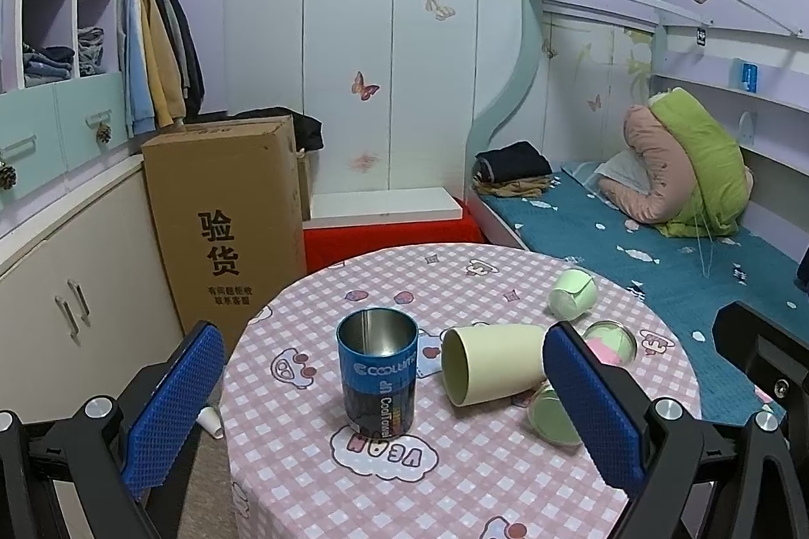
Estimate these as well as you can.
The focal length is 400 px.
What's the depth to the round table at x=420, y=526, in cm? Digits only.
24.1
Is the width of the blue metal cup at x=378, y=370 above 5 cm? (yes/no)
yes
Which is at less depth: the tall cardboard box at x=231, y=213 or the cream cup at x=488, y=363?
cream cup
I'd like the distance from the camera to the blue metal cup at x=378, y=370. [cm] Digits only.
28.9
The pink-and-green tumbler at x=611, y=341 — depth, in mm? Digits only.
343
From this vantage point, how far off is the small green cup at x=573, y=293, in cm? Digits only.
45.3
